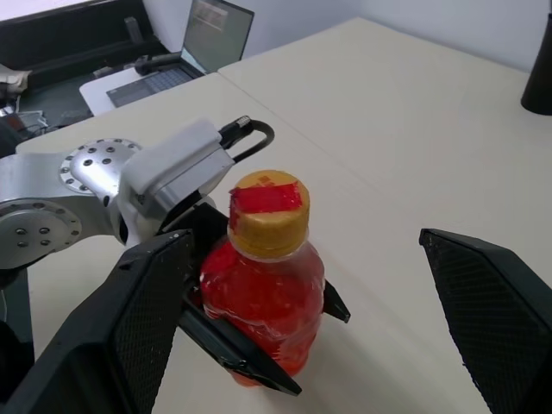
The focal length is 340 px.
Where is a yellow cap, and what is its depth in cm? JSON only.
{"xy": [265, 235], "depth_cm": 12.2}
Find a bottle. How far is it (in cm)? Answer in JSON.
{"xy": [261, 279], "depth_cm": 14.3}
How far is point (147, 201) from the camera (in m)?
0.145
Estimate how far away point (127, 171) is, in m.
0.142
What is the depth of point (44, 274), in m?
0.366
